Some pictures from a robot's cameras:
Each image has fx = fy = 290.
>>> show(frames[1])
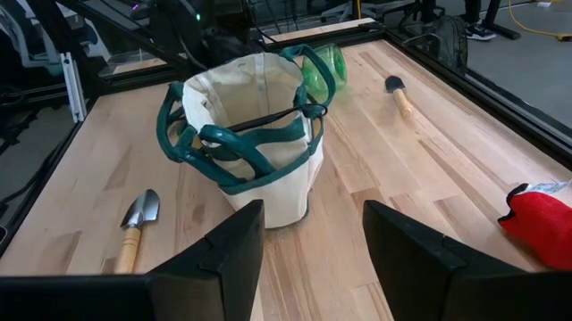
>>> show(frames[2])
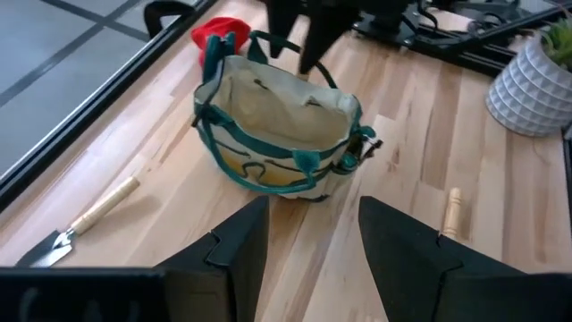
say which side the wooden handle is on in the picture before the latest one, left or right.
right

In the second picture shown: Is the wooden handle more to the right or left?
left

